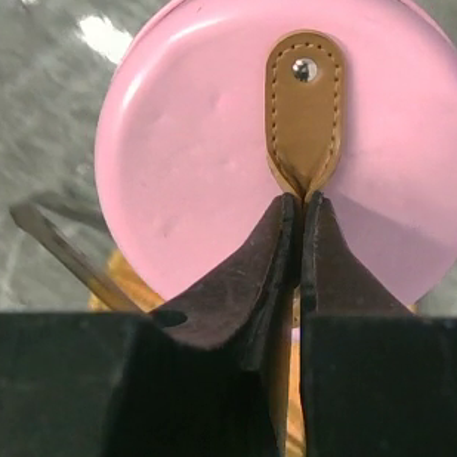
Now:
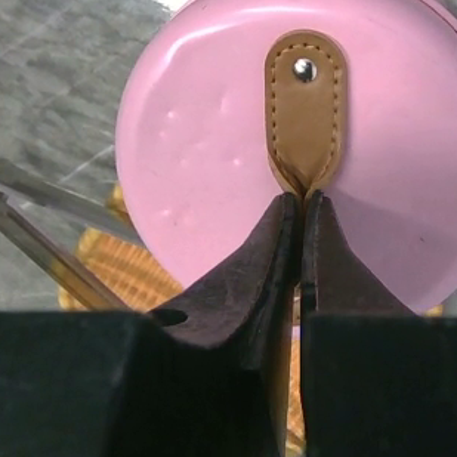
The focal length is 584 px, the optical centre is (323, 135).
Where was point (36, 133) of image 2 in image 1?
[75, 173]
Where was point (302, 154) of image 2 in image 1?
moved
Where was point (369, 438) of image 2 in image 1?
on the gripper
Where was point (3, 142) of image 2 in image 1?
[48, 181]
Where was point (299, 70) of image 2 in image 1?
moved
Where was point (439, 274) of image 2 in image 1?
moved
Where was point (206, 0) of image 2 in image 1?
moved
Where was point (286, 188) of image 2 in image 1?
moved
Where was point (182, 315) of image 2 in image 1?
on the gripper
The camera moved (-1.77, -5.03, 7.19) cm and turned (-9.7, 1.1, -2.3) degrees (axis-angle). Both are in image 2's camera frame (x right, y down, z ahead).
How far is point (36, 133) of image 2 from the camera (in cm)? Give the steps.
In image 1: (75, 173)
Lens distortion: small
Corrected for the turn = (75, 173) rotated by (9.7, -1.1, 2.3) degrees = (61, 63)
Parallax in y = 63 - 133 = -70 px
Pixels from centre = 63 - 135 = -72 px
Depth = (focal length · move down - pixels from centre · move ahead) / parallax = (584 · (-5.03) - (-72) · 7.19) / (-70) = (-2937.52 - (-517.68)) / (-70) = -2419.84 / (-70) = 34.6 cm
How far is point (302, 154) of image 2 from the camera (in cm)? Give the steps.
In image 1: it moved, so can't triangulate
Depth by eye ≈ 14.5 cm
